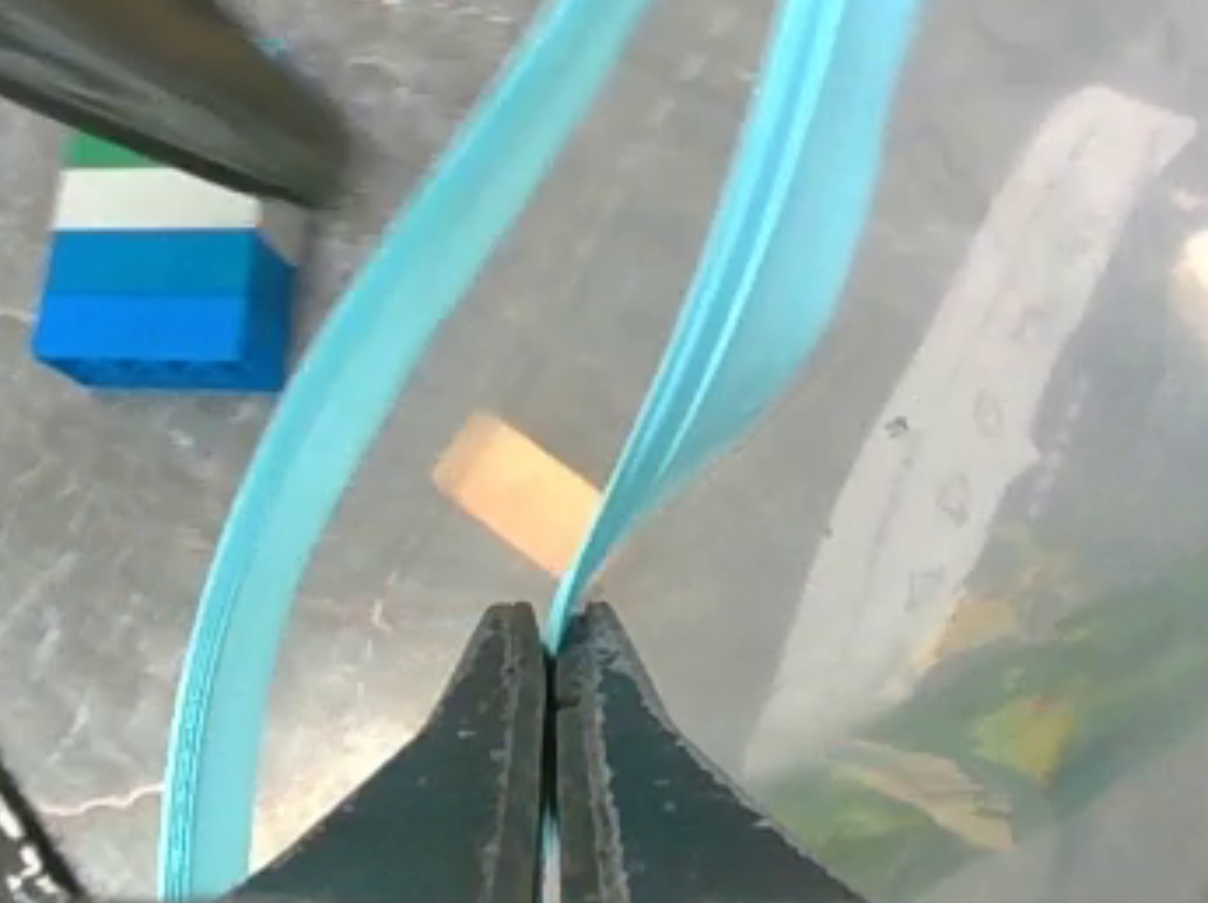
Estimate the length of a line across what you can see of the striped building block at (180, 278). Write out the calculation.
Physical span ≈ 7.0 cm
Edges: (50, 255), (292, 298)
Span in pixels = √((292 − 50)² + (298 − 255)²) = 246 px
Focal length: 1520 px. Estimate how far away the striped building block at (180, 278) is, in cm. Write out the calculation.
Depth = focal length × physical span / span in pixels = 1520 × 7.0 / 246 = 43.3 cm
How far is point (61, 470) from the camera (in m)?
0.451
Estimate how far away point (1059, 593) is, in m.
0.349
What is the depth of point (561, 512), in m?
0.415
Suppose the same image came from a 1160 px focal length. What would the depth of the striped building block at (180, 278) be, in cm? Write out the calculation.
Depth = focal length × physical span / span in pixels = 1160 × 7.0 / 246 = 33.0 cm
